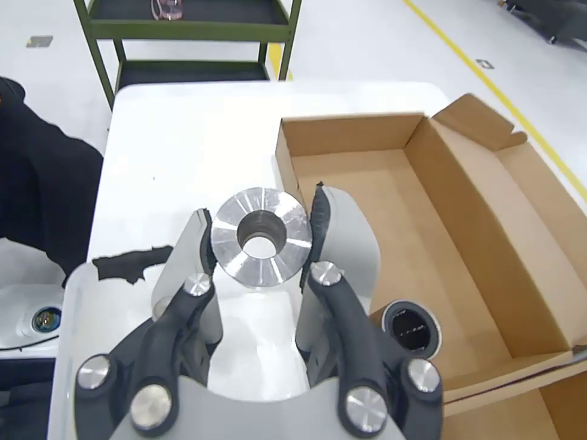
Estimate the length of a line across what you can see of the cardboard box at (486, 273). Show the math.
True size ≈ 32.6 cm
Edge pixels: (372, 115), (554, 367)
Apparent size = sqrt((554 - 372)^2 + (367 - 115)^2) = 311 px
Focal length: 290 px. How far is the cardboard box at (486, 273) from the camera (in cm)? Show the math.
Distance from the camera = focal length * true size / apparent size = 290 * 32.6 / 311 = 30.4 cm
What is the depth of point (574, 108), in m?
1.694
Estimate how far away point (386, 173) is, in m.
0.411
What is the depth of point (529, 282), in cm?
27.0
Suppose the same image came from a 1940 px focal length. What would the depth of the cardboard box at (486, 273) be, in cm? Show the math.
Distance from the camera = focal length * true size / apparent size = 1940 * 32.6 / 311 = 203.4 cm
